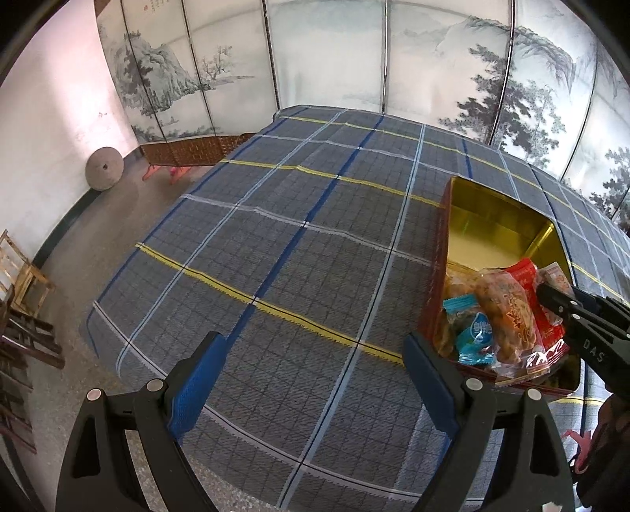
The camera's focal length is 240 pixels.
The image puts the surface at (x=328, y=85) at a depth of 846 mm.
Checking the surface at (x=332, y=423) against the surface at (x=284, y=285), the one with less depth is the surface at (x=332, y=423).
Comparing how far the surface at (x=291, y=169) and the surface at (x=291, y=473) are from the camera, the farther is the surface at (x=291, y=169).
Between the surface at (x=347, y=331) and the surface at (x=353, y=202), the object deeper in the scene is the surface at (x=353, y=202).
Measured in 3D, the distance from the surface at (x=291, y=473) to the surface at (x=353, y=202) is 296 mm.
